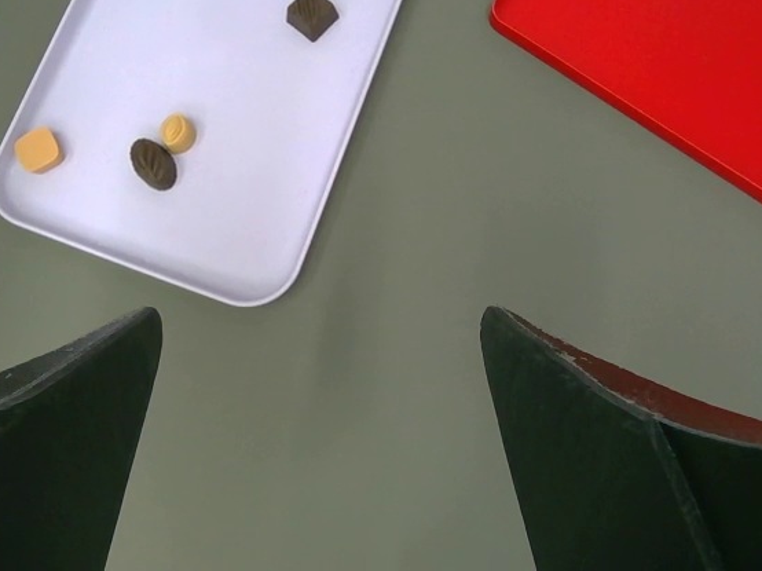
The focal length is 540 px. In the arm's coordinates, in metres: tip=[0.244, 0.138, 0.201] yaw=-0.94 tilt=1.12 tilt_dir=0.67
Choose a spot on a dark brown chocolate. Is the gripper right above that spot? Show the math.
Dark brown chocolate: pixel (312, 13)
Going straight down, the gripper lands at: (347, 354)
Offset right in the image ≈ -0.022 m
Offset up in the image ≈ 0.221 m
Image right, in the arm's axes = (cos(yaw), sin(yaw)) = (cos(-0.94), sin(-0.94)) = (0.590, -0.808)
Image up, in the arm's axes = (-sin(yaw), cos(yaw)) = (0.808, 0.590)
Move = offset right × image right + offset up × image up = -0.022 × (0.590, -0.808) + 0.221 × (0.808, 0.590) = (0.166, 0.148) m
New position = tip + move = (0.244, 0.138) + (0.166, 0.148) = (0.410, 0.286) m
Length of the move = √(0.166² + 0.148²) = 0.222 m
Lined up (within 0.02 m)? 0.222 ≥ 0.02, so no
